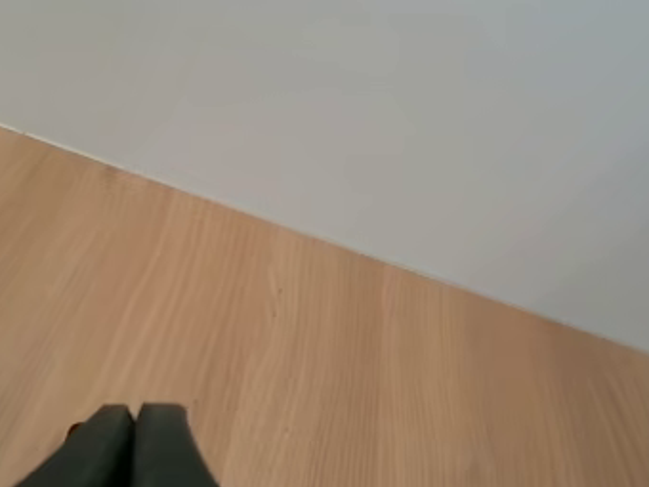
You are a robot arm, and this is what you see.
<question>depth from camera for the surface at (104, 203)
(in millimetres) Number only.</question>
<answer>499</answer>
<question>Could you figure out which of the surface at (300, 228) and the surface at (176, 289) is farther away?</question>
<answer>surface at (300, 228)</answer>
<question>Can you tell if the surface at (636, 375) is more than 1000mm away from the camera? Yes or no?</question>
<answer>no</answer>
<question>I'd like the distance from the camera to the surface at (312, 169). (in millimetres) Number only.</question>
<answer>526</answer>
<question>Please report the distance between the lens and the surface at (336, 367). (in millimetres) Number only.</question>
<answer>464</answer>
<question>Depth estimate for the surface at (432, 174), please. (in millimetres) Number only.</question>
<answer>522</answer>
